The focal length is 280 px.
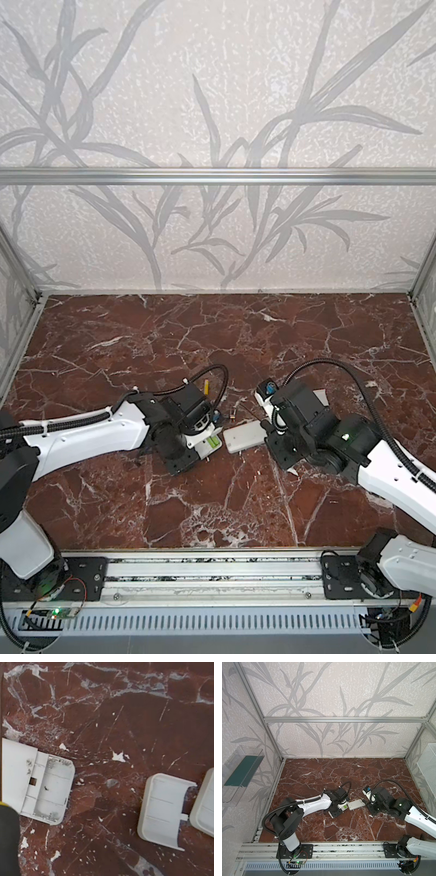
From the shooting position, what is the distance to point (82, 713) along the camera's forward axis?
268mm

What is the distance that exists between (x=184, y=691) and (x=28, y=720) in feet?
0.478

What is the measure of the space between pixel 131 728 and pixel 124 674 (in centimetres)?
4.9

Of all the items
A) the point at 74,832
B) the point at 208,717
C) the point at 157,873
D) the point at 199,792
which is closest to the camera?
the point at 74,832

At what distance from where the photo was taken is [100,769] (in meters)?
0.266

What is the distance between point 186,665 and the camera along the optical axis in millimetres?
314

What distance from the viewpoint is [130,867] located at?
0.261 metres

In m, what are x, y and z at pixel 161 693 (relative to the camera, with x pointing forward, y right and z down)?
(0.300, 0.043, -0.064)

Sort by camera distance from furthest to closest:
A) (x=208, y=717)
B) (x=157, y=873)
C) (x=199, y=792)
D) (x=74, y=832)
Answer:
(x=208, y=717) → (x=199, y=792) → (x=157, y=873) → (x=74, y=832)

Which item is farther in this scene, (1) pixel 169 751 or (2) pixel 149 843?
(1) pixel 169 751

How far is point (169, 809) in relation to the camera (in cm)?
27.7

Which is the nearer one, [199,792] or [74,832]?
[74,832]

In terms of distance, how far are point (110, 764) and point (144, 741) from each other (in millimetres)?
37

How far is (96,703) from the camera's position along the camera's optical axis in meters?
0.275

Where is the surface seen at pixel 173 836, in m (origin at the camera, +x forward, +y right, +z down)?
(0.276, 0.050, 0.055)

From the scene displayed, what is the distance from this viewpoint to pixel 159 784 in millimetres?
276

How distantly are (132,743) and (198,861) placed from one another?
4.31 inches

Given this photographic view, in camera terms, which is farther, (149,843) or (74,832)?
(149,843)

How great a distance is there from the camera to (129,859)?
262 millimetres

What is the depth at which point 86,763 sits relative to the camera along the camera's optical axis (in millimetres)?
262

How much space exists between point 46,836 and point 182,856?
0.383ft

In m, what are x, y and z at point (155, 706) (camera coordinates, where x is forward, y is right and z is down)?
(0.296, 0.038, -0.053)

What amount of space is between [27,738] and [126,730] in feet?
0.297
